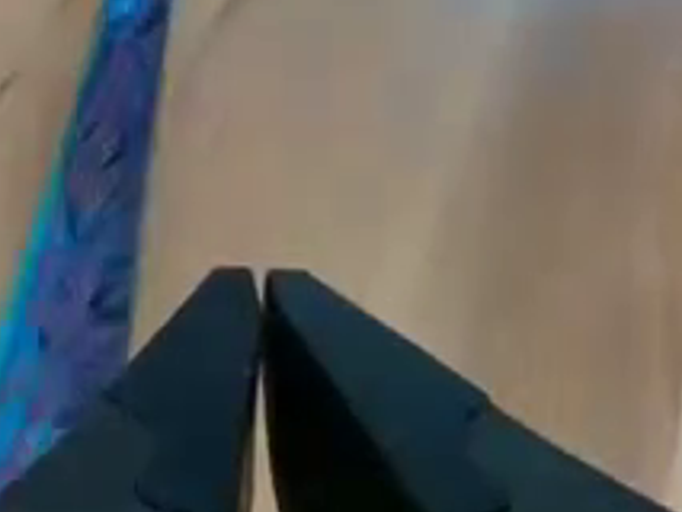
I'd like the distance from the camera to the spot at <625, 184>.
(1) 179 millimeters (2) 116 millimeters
1
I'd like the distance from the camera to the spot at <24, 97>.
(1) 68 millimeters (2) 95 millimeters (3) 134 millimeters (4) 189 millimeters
3
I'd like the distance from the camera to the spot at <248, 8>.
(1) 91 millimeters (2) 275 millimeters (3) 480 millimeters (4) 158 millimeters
4
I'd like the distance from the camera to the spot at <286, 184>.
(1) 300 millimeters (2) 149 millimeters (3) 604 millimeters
2
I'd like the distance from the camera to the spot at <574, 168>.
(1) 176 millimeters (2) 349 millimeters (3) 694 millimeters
1
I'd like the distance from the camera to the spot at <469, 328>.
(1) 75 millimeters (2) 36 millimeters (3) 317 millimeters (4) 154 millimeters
4
